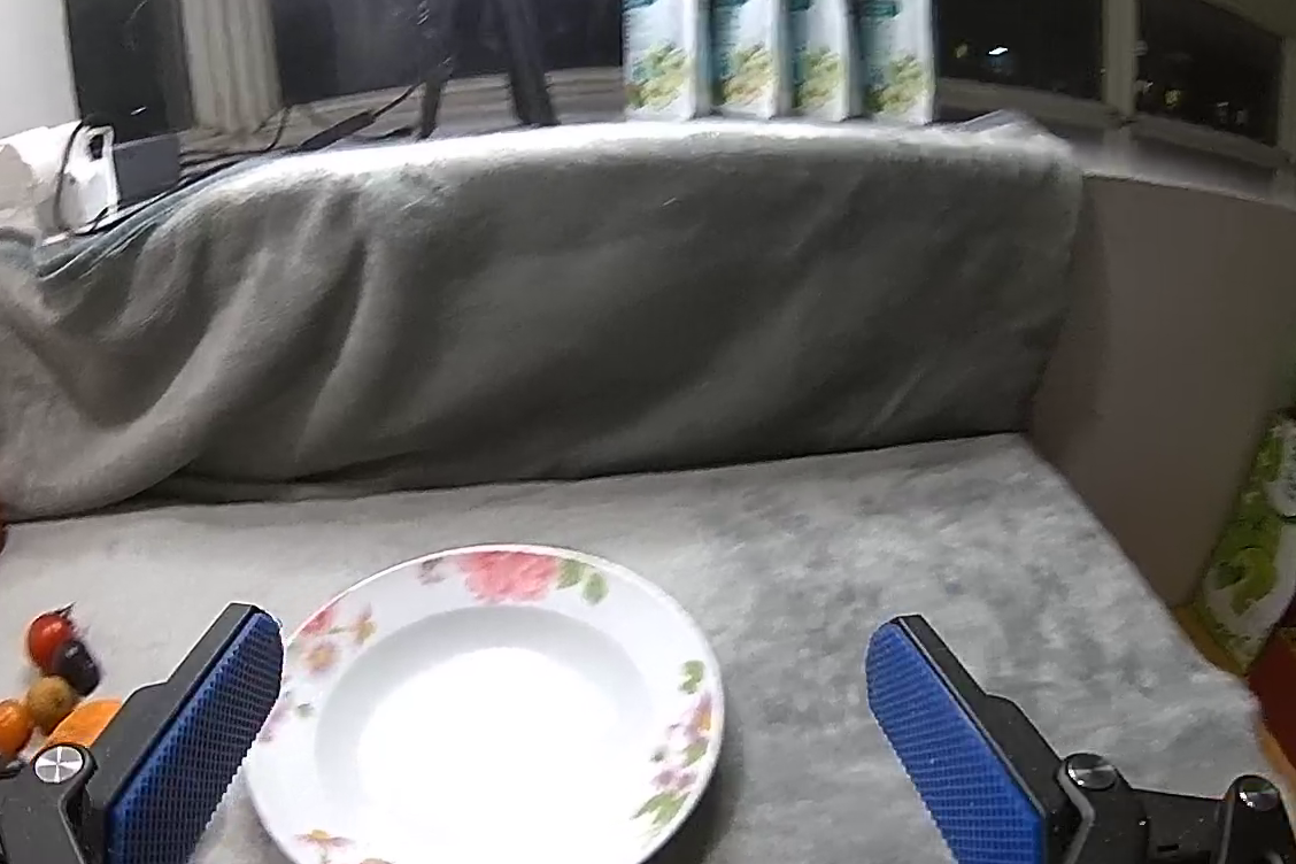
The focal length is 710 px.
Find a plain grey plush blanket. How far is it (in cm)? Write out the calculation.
Location: (585, 299)
Endpoints: (484, 138), (509, 480)
Apparent size = √((509 - 484)² + (480 - 138)²) = 343 px
Physical size ≈ 19.8 cm
Distance from the camera = focal length × physical size / apparent size = 710 × 19.8 / 343 = 41.0 cm
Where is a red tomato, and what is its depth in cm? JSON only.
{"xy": [48, 631], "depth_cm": 28.7}
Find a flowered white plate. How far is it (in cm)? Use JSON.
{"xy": [490, 730], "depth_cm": 26.4}
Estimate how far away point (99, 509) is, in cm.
41.5
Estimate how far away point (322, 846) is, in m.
0.196
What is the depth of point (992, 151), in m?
0.339
